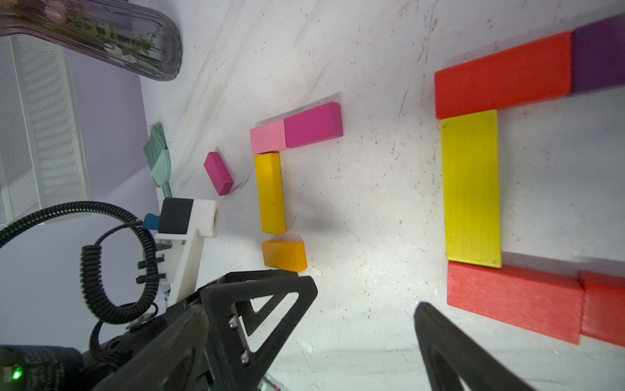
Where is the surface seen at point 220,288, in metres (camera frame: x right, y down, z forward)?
(-0.058, 0.059, 0.144)

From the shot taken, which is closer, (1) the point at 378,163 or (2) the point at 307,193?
(1) the point at 378,163

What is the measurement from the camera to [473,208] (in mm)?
139

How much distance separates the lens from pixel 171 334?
0.252 feet

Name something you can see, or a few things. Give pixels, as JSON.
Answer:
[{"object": "purple block", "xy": [599, 54]}]

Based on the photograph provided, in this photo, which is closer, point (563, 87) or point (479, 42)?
point (563, 87)

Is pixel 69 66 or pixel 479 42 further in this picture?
pixel 69 66

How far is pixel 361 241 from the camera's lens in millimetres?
208

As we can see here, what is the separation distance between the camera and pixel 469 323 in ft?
0.527

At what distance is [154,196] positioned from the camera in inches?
23.82

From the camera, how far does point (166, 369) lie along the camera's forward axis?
0.237ft

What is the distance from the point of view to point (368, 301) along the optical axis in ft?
0.691

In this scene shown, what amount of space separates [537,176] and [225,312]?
0.206 meters

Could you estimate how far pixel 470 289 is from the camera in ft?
0.475

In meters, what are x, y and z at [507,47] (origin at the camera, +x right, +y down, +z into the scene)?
(0.120, -0.081, 0.131)

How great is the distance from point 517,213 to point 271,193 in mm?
213

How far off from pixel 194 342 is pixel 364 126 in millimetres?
179

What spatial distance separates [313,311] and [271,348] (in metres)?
0.121
